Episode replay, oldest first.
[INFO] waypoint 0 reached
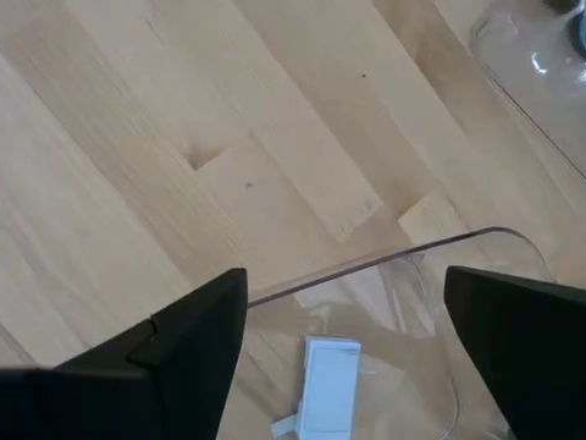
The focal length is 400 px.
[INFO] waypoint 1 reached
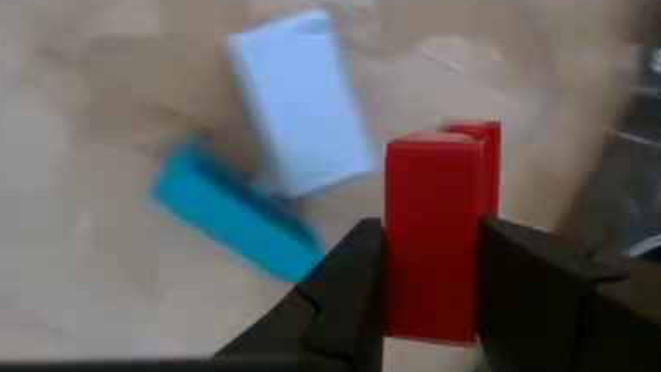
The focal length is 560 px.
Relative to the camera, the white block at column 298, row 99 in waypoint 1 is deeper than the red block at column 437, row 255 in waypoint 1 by 0.11 metres.
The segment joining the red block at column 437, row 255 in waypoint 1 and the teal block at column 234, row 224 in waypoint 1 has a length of 0.11 metres.
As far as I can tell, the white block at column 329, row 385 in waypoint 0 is 0.25 metres from the camera.
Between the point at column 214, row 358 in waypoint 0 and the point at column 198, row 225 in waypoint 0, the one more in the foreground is the point at column 214, row 358 in waypoint 0.
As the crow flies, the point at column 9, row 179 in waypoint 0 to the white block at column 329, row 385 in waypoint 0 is 0.23 metres.
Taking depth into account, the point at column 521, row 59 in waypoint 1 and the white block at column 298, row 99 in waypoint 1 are 0.10 metres apart.
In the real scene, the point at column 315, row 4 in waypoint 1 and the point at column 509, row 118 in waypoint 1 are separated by 0.10 metres, point to point.
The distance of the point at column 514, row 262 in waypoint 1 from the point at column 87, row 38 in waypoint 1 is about 0.17 metres.
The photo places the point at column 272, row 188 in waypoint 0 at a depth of 0.28 metres.
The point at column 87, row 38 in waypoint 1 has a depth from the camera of 0.20 metres.
